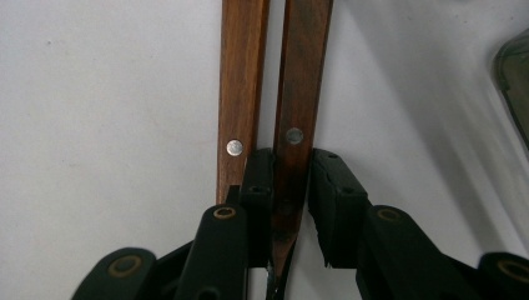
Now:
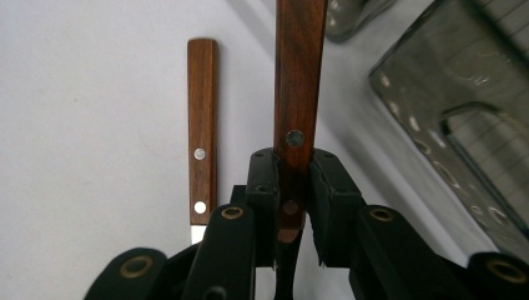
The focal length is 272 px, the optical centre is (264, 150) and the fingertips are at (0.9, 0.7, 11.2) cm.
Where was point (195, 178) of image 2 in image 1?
[226, 180]
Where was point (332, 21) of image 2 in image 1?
out of view
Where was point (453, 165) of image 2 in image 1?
out of view
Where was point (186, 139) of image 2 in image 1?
[215, 124]
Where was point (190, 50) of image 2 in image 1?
out of view
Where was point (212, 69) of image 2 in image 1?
[262, 19]
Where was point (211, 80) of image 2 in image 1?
[259, 38]
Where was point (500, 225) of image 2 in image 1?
out of view
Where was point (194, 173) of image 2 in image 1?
[225, 173]
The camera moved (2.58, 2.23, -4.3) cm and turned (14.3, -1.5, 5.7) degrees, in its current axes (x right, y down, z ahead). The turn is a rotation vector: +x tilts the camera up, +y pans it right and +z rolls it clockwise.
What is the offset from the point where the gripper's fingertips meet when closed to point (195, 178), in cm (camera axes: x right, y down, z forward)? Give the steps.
Match in image 1: (226, 180)
Lens distortion: small
With the camera's turn undone = (226, 180) rotated by (-14.3, 1.5, -5.7) degrees = (238, 255)
Disparity in y = 255 - 178 = 77 px
Pixels from centre = 255 - 150 = 105 px
Depth = (focal length × move down - pixels from centre × move ahead) / disparity = (272 × 2.23 - 105 × (-4.3)) / 77 = (606.56 - (-451.5)) / 77 = 1058.06 / 77 = 13.7 cm
Right of the camera = (x - centre x) × depth / focal length = (195 - 264) × 13.7 / 272 = -3.5 cm
Down from the camera = (y - centre y) × depth / focal length = (178 - 150) × 13.7 / 272 = 1.4 cm
From the fingertips = (right, down, depth) - fingertips = (-3.5, 1.4, 13.7) - (0.9, 0.7, 11.2) = (-4.4, 0.7, 2.5) cm
Between the fingers? no
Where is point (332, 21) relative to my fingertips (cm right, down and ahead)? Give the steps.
Match in image 1: out of view, so can't triangulate
Depth by eye ≈ 13.0 cm
Right of the camera = (x - centre x) × depth / focal length = (332 - 264) × 13.0 / 272 = 3.2 cm
Down from the camera = (y - centre y) × depth / focal length = (21 - 150) × 13.0 / 272 = -6.2 cm
From the fingertips = (right, down, depth) - fingertips = (3.2, -6.2, 13.0) - (0.9, 0.7, 11.2) = (2.3, -6.9, 1.8) cm
Between the fingers? no
